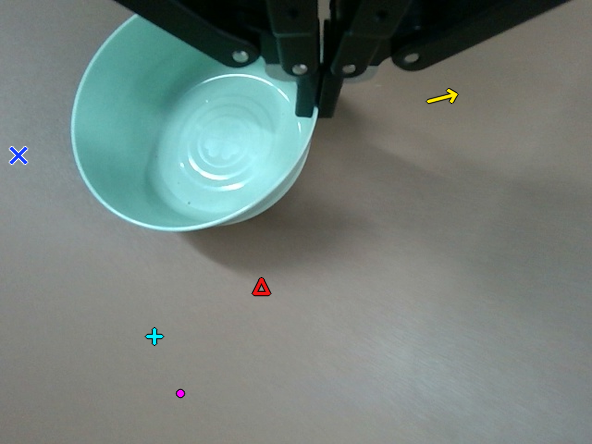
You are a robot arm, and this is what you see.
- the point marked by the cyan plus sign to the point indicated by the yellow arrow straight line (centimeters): 21.7
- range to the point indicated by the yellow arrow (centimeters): 20.7
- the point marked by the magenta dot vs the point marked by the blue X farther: point marked by the blue X
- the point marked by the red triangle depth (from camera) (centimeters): 19.2
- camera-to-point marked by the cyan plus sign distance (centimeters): 19.1
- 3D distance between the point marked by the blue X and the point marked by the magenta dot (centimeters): 17.3
